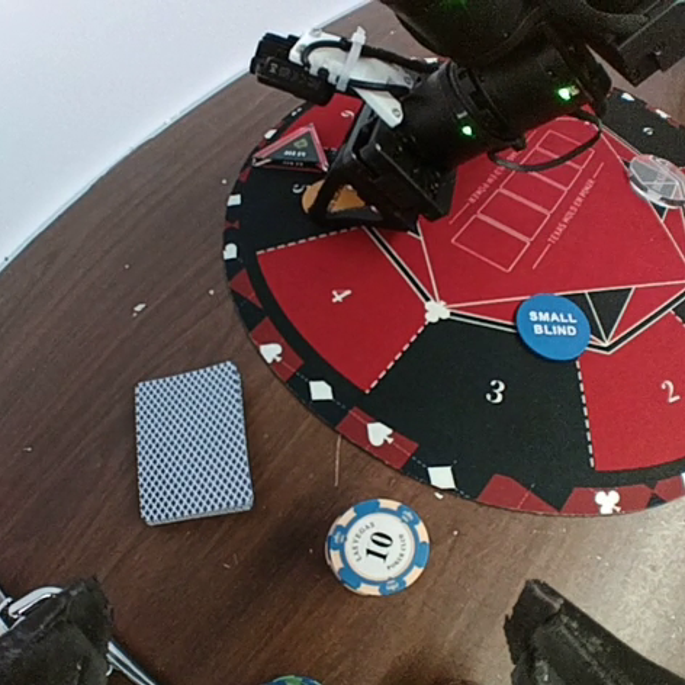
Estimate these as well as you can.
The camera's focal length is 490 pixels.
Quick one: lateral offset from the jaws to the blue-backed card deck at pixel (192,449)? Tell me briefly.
Something like 0.063 m to the left.
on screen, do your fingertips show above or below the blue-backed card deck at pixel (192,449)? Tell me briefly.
In the shot, the fingertips are below the blue-backed card deck at pixel (192,449).
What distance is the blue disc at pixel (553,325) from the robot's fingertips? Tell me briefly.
I'd put it at 0.246 m.
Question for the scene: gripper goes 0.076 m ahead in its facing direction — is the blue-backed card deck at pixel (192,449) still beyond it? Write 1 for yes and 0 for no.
1
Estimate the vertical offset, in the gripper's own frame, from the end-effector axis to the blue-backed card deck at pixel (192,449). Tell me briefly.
You'd move 0.063 m down.
